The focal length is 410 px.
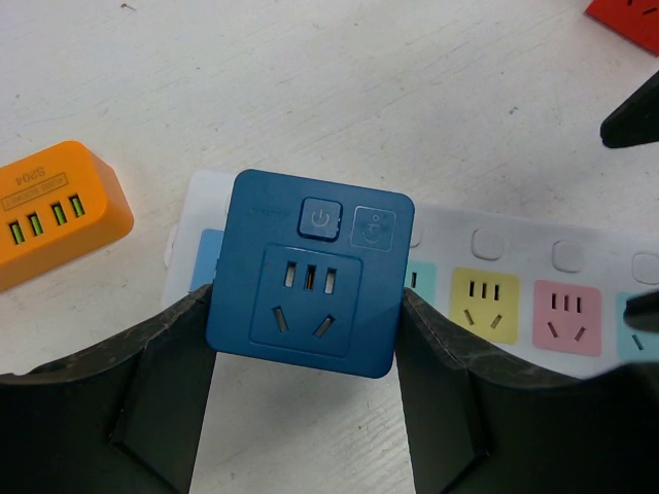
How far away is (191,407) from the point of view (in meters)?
0.11

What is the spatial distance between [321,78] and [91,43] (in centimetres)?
15.0

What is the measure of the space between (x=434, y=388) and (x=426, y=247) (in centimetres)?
11.9

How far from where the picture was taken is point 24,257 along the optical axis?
199 millimetres

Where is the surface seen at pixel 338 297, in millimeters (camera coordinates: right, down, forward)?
(5, 15, 126)

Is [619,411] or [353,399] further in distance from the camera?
[353,399]

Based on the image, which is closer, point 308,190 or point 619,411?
point 619,411

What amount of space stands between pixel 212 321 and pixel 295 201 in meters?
0.05

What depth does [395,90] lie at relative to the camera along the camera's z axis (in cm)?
25.6

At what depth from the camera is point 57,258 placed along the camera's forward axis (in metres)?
0.21

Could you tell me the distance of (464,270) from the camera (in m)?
0.20

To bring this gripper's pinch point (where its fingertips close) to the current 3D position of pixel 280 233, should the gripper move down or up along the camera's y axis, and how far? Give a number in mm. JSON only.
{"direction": "up", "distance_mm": 22}

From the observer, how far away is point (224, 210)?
235 millimetres

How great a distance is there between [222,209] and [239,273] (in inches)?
4.59

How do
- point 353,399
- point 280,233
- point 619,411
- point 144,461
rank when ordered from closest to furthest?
point 619,411
point 144,461
point 280,233
point 353,399

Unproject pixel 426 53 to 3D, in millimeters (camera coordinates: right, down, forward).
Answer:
(69, -129, 262)

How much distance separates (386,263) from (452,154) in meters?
0.15

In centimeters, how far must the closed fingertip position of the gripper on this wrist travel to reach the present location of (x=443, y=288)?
8.3

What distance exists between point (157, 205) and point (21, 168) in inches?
2.65

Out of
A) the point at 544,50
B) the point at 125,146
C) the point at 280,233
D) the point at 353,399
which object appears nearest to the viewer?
the point at 280,233

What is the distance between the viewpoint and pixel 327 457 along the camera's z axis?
0.21 meters

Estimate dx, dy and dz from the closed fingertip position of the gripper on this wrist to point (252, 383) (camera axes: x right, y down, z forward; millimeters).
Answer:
(-31, 54, 66)

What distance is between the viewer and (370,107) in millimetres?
253

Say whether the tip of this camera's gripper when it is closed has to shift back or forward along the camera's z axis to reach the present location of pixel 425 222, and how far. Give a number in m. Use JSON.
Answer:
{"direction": "forward", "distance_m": 0.057}

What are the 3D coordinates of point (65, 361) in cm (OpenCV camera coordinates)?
(-5.1, 2.2, 8.0)

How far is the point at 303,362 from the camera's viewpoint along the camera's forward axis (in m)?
0.12

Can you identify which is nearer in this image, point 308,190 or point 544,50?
point 308,190
